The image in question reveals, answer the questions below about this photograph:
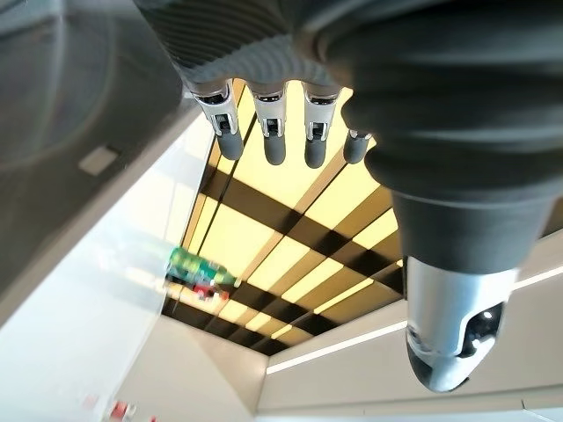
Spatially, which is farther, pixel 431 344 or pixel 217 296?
pixel 217 296

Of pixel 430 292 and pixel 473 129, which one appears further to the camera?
pixel 430 292

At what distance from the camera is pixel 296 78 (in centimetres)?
9.3

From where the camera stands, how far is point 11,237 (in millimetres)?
224

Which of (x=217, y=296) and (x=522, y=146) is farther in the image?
(x=217, y=296)

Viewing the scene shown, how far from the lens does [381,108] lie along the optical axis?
6.1 cm

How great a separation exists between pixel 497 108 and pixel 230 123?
12.1 centimetres

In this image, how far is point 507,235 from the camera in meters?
0.062

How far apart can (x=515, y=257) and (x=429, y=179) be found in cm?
3.0

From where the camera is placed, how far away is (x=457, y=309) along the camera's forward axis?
7.7cm

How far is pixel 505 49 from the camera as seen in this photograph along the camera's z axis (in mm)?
44

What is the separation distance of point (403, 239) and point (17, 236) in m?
0.296

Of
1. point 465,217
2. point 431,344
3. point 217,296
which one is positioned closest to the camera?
point 465,217

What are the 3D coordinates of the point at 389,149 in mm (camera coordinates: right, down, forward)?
(24, -19, 65)

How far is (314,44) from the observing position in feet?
0.210

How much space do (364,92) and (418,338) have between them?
0.259 ft

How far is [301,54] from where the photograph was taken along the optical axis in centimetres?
7.4

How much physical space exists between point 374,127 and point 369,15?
2.2 centimetres

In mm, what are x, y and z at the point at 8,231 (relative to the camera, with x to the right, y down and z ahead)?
(-229, 3, 224)

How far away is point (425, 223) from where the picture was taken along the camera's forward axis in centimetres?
6.9

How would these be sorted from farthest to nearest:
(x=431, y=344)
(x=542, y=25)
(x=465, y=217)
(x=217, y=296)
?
1. (x=217, y=296)
2. (x=431, y=344)
3. (x=465, y=217)
4. (x=542, y=25)

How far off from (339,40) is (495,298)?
0.075m

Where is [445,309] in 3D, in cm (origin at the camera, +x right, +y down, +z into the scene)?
(4.5, 2.3, 7.8)
